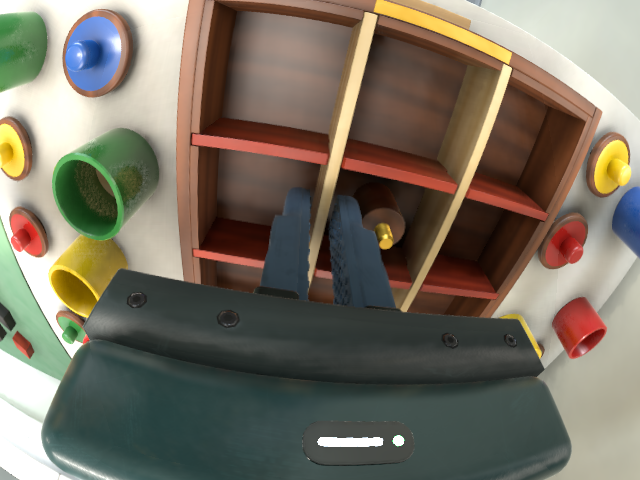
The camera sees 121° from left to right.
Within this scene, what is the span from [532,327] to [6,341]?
0.826 m

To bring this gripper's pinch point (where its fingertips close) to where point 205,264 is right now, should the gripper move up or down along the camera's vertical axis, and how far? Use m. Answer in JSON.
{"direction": "down", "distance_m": 0.030}

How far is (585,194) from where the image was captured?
0.564 ft

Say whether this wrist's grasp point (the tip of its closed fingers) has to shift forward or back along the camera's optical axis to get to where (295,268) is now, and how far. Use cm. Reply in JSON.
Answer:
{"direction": "back", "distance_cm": 5.8}

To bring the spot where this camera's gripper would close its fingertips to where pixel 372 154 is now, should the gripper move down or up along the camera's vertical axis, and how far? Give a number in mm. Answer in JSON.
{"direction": "up", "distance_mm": 24}

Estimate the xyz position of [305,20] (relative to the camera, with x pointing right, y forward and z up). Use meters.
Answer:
(-0.007, 0.116, 0.102)

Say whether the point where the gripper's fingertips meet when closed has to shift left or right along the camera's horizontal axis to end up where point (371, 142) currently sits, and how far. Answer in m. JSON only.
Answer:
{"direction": "right", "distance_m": 0.027}

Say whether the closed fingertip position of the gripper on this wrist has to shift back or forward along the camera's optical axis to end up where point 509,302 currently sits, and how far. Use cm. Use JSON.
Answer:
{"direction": "forward", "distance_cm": 8.4}

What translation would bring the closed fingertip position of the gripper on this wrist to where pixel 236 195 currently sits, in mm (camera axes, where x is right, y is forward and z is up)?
(-48, 17, 10)

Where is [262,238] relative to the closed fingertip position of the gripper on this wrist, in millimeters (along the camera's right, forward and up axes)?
(-32, 16, -15)

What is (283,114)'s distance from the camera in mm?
143

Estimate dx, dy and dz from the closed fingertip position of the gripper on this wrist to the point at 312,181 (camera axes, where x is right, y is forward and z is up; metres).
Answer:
(-0.004, 0.012, 0.016)

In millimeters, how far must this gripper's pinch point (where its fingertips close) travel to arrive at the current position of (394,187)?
47

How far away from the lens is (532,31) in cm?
41.0

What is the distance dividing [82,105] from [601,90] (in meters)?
0.344

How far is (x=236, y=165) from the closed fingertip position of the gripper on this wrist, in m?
0.052

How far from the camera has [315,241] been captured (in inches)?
5.74

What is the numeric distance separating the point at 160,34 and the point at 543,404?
0.701ft

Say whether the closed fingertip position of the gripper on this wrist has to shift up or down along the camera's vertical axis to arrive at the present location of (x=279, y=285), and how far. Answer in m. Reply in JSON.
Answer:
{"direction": "down", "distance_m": 0.029}

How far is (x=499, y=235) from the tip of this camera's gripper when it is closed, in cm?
12.0
